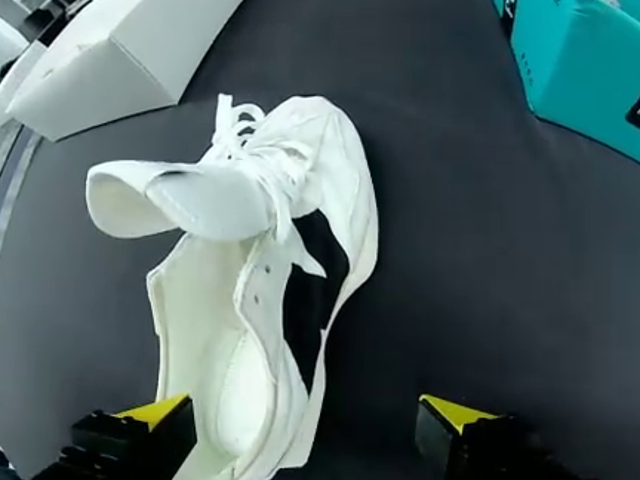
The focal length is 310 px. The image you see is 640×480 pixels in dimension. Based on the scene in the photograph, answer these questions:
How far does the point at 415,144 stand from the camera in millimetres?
251

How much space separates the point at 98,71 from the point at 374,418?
457mm

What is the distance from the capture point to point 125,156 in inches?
13.30

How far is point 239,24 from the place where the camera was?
377 millimetres

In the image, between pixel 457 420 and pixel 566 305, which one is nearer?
pixel 457 420

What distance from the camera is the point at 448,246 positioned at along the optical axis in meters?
0.22

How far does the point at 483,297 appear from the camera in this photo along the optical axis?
0.20m

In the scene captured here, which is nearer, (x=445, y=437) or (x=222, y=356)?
(x=445, y=437)

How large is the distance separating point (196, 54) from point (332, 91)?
0.694 feet

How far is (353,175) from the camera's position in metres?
0.20

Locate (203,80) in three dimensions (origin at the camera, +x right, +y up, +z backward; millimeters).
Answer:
(-144, 211, -344)

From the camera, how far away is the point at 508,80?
256mm

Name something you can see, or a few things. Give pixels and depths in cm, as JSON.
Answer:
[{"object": "white shoe", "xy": [257, 325], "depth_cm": 12.6}]

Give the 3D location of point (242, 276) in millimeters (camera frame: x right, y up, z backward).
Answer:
(-33, -15, -127)

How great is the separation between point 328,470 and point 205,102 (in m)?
0.39

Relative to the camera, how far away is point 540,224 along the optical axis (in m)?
0.21

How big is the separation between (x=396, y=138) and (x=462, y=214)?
0.284 ft
